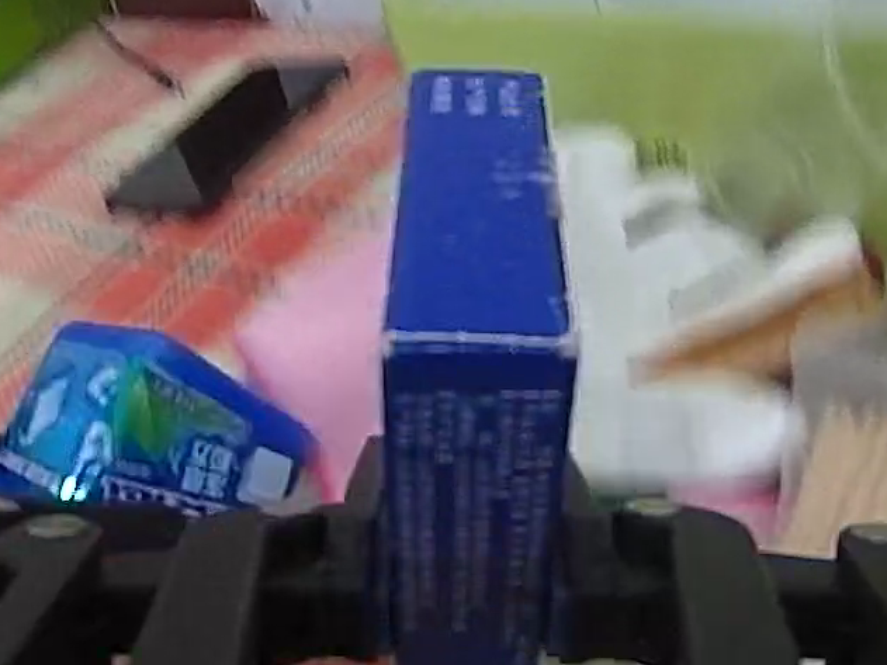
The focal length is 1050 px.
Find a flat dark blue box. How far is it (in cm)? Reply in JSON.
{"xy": [480, 353], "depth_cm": 8.5}
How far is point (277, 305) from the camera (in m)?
0.265
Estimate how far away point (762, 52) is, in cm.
31.6
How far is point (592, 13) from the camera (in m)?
0.346
